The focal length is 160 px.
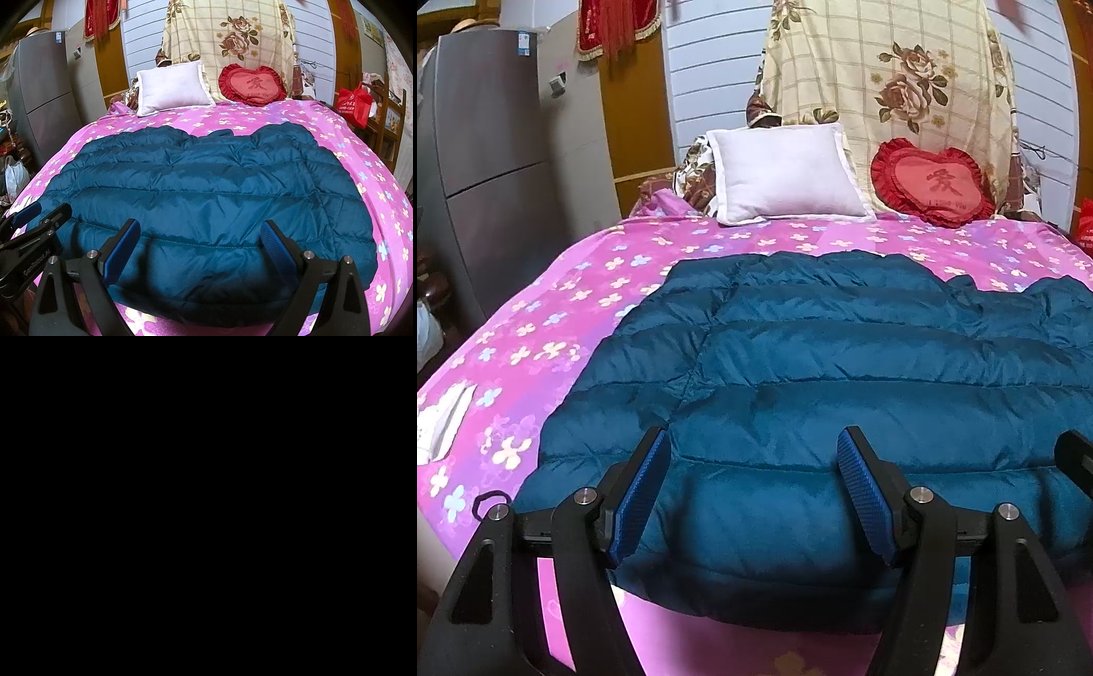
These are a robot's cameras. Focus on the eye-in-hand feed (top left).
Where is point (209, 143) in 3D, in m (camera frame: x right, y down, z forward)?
(0.015, -0.048, 0.230)

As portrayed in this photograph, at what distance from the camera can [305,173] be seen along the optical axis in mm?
169

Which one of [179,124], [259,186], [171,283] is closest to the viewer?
[171,283]

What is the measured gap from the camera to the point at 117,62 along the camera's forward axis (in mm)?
971

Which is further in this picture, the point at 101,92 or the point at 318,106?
the point at 101,92

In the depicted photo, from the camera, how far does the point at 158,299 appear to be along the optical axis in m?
0.10

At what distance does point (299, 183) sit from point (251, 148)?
90mm

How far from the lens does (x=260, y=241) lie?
126 millimetres

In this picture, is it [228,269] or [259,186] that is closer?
[228,269]

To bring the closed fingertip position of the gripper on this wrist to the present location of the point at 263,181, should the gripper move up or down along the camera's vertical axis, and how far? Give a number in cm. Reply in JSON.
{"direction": "up", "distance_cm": 3.1}

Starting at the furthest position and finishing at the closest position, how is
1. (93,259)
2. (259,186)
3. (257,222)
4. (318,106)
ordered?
(318,106), (259,186), (257,222), (93,259)

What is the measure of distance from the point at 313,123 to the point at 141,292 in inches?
29.84

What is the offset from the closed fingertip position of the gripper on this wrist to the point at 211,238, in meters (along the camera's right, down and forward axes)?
(0.009, 0.017, 0.001)

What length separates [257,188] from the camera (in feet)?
0.53

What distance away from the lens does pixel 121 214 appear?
5.59 inches

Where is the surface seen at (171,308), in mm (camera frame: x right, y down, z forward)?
(-22, 104, 91)

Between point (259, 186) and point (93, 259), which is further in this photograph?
point (259, 186)

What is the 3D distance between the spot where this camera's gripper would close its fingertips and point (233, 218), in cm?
3.2

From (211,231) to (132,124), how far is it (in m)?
0.66

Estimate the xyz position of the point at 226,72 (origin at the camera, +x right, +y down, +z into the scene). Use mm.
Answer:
(182, -696, 875)

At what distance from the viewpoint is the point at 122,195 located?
0.531 ft

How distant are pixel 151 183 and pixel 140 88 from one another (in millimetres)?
876

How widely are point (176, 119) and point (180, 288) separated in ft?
2.03

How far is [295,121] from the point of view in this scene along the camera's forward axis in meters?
0.54

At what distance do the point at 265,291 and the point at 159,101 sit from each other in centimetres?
84.8

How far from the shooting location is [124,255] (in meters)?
0.08

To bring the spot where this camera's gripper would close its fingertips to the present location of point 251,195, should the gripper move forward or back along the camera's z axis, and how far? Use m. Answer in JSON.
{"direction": "forward", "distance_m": 0.027}
